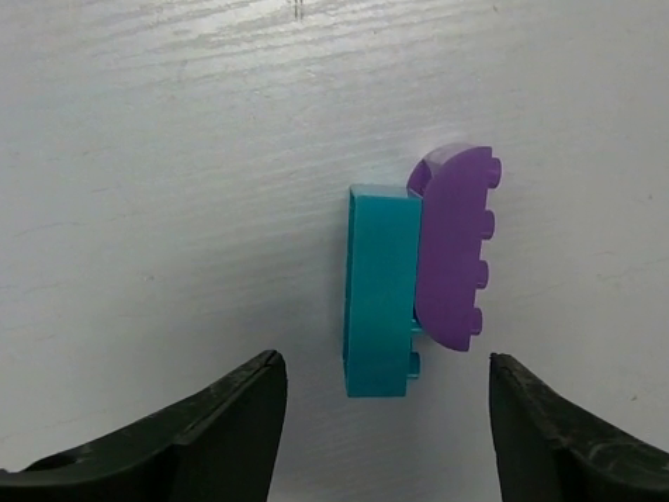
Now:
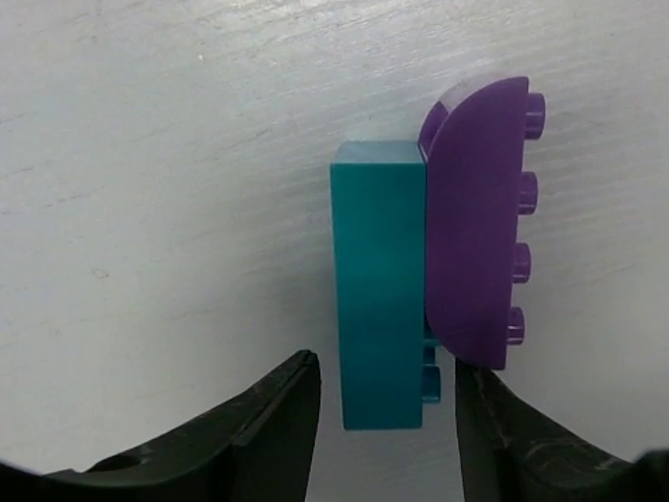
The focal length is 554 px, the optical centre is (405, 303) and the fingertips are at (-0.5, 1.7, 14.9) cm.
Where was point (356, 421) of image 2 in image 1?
[357, 390]
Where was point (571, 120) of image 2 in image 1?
[512, 177]
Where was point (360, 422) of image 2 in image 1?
[360, 391]
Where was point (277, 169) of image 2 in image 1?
[298, 201]
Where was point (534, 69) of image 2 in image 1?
[489, 141]
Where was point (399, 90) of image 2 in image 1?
[394, 149]
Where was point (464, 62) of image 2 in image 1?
[440, 133]
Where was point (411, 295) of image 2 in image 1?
[404, 295]
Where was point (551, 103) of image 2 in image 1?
[504, 165]
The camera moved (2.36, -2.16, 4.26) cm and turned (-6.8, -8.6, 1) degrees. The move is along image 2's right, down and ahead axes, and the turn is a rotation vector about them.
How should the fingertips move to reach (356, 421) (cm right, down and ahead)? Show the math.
In image 1: (357, 390)
Lens distortion: small
Without the rotation = (357, 390) rotated by (6.8, 8.6, -1) degrees = (441, 323)
Shift in y = 323 - 421 = -98 px
Pixels from centre = 323 - 303 = 20 px
Depth = (focal length × move down - pixels from centre × move ahead) / shift = (554 × (-2.16) - 20 × 4.26) / (-98) = (-1196.64 - 85.2) / (-98) = -1281.84 / (-98) = 13.1 cm
Right of the camera = (x - centre x) × depth / focal length = (356 - 405) × 13.1 / 554 = -1.2 cm
Down from the camera = (y - centre y) × depth / focal length = (421 - 303) × 13.1 / 554 = 2.8 cm
Offset = (right, down, depth) - fingertips = (-1.2, 2.8, 13.1) - (-0.5, 1.7, 14.9) = (-0.7, 1.1, -1.8) cm
Would closing now pinch that exact spot? yes
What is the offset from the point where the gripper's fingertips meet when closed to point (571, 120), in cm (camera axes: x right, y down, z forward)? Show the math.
In image 1: (512, 177)
Lens distortion: small
Without the rotation = (512, 177) rotated by (6.8, 8.6, -1) degrees = (604, 96)
Shift in x = 604 - 571 = 33 px
Pixels from centre = 604 - 405 = 199 px
Depth = (focal length × move right - pixels from centre × move ahead) / shift = (554 × 2.36 - 199 × 4.26) / 33 = (1307.44 - 847.74) / 33 = 459.7 / 33 = 13.9 cm
Right of the camera = (x - centre x) × depth / focal length = (571 - 405) × 13.9 / 554 = 4.2 cm
Down from the camera = (y - centre y) × depth / focal length = (120 - 303) × 13.9 / 554 = -4.6 cm
Offset = (right, down, depth) - fingertips = (4.2, -4.6, 13.9) - (-0.5, 1.7, 14.9) = (4.7, -6.3, -1.0) cm
Would closing now pinch that exact spot? no
